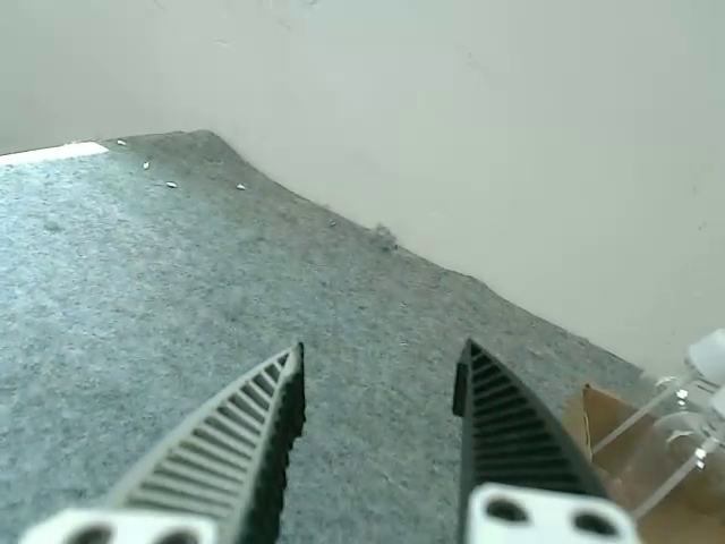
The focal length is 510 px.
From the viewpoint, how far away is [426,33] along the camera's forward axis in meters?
0.43

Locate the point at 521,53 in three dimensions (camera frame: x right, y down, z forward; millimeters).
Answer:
(127, -174, 408)

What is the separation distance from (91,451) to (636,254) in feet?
1.34

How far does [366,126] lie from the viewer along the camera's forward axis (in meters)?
0.49

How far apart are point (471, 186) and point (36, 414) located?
36.5cm

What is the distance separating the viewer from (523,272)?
468mm

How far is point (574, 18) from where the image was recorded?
0.38 metres

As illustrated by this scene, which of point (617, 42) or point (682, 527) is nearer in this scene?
point (682, 527)

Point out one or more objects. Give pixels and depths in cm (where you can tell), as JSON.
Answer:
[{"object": "pale wall", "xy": [453, 136], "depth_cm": 45.4}, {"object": "box", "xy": [612, 426]}]

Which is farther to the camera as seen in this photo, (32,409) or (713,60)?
(713,60)

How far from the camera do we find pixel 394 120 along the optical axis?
0.47 metres

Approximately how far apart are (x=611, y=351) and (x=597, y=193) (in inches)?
5.68

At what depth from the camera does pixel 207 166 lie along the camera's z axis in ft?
1.73

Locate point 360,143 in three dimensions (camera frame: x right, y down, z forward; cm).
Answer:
(0.0, -12.6, 49.6)

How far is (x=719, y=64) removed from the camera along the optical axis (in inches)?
13.99

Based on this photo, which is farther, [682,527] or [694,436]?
[682,527]

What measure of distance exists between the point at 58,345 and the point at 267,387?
226 mm

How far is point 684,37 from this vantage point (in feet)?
1.18
